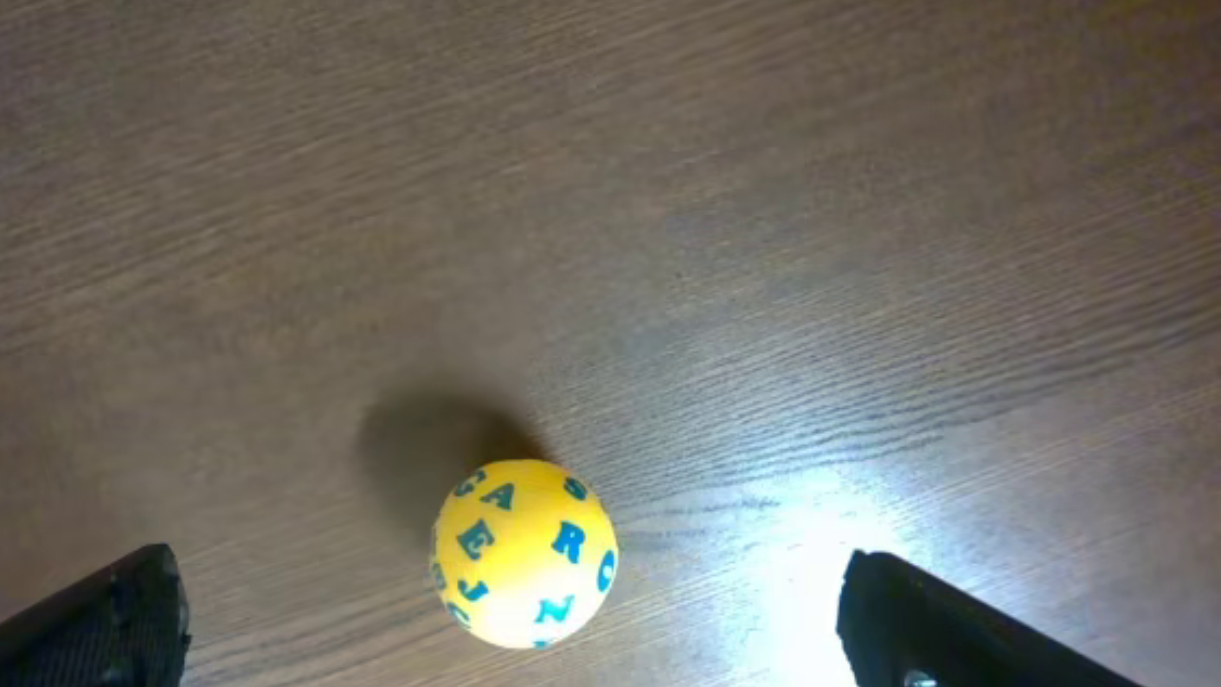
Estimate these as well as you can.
Set the gripper width for the yellow ball located at column 523, row 547: how wide is it (mm)?
63

Distance of the yellow ball located at column 523, row 547 from the lens (mm)?
227

